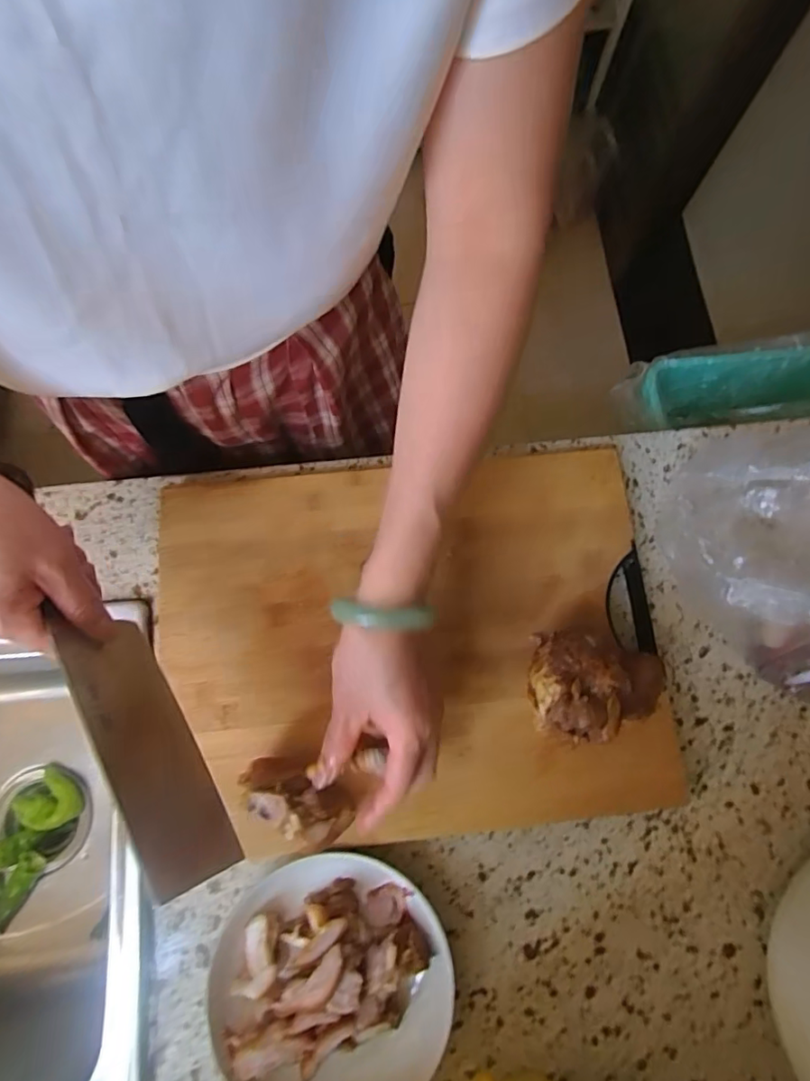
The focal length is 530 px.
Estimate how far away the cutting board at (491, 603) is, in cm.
43.3
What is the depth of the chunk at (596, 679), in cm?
38.9
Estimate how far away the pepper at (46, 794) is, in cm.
60.2
